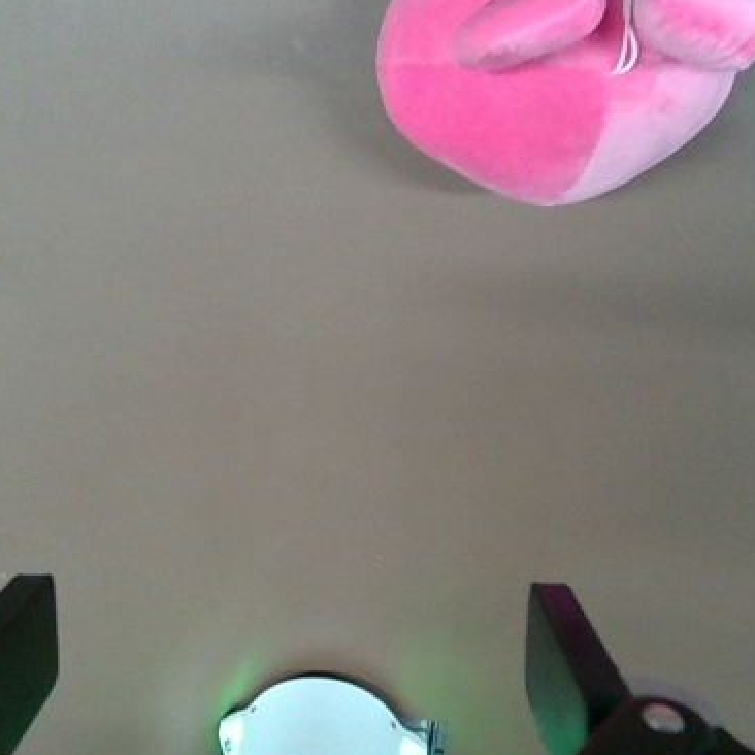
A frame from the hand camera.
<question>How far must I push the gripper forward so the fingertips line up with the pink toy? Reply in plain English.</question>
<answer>It's 203 millimetres.</answer>
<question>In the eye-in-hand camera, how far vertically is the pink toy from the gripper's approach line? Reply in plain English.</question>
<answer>148 millimetres up.</answer>
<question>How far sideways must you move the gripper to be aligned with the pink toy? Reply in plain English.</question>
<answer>Roughly 99 millimetres to the right for the pink toy.</answer>
